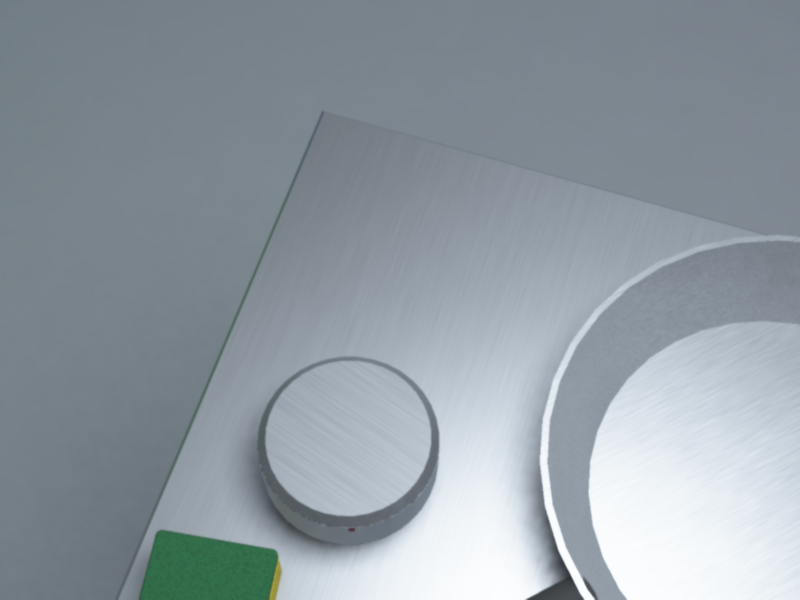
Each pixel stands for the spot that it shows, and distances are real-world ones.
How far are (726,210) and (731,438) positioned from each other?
811mm

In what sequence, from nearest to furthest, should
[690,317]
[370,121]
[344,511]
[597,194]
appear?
[344,511], [690,317], [597,194], [370,121]

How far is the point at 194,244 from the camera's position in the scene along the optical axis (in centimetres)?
145.6

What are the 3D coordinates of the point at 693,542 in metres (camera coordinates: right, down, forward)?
(0.138, 0.114, 0.675)

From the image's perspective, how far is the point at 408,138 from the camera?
78.1 centimetres

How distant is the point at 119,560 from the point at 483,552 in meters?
0.706

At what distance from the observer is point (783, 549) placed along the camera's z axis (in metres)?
0.674

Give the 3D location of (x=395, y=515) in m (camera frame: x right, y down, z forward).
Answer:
(-0.002, 0.098, 0.655)

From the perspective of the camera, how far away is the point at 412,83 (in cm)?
154.5

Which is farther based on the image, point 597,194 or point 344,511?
point 597,194

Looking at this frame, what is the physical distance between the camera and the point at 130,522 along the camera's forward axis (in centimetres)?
132.4

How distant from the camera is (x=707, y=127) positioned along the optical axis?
152.1 cm

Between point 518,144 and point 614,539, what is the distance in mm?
880

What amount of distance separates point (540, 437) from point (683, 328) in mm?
92

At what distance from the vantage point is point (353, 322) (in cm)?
73.1

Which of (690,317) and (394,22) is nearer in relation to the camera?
(690,317)

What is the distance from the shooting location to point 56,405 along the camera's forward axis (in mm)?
1376
